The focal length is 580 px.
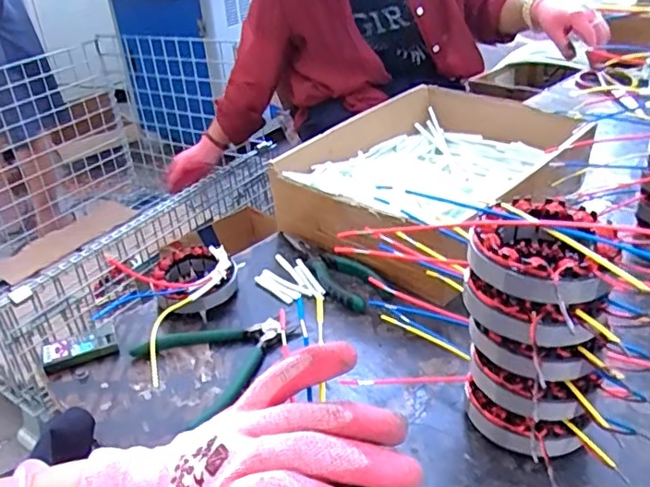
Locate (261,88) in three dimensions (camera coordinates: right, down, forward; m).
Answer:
(-0.136, -0.330, 1.225)

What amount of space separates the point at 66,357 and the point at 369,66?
0.737 m

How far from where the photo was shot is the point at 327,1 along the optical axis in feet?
3.598

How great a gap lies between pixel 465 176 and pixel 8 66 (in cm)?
120.2

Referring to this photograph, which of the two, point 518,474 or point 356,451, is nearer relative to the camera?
point 356,451

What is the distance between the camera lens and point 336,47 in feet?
3.808

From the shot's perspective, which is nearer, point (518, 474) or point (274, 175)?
point (518, 474)

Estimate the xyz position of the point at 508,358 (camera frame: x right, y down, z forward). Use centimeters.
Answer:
(11.8, 7.4, 38.6)

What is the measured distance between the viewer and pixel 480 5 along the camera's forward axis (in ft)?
3.765

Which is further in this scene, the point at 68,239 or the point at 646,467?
the point at 68,239

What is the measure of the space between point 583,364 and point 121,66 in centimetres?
160.6

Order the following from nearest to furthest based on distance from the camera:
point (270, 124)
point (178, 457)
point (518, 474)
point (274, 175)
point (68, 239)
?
point (178, 457) < point (518, 474) < point (274, 175) < point (270, 124) < point (68, 239)

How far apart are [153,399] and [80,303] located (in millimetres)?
660

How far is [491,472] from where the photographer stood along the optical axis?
0.412 metres

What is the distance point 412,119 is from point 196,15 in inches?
48.44

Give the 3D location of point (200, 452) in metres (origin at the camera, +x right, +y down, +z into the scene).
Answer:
(-0.062, 0.104, 0.285)

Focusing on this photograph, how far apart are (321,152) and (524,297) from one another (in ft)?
1.340

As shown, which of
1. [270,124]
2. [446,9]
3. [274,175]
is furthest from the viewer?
[270,124]

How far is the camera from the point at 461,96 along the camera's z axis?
0.818 metres

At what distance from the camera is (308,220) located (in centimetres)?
70.1

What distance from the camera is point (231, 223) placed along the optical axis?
1.258 meters

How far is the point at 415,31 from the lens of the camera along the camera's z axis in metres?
1.131

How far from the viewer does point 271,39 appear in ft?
3.766
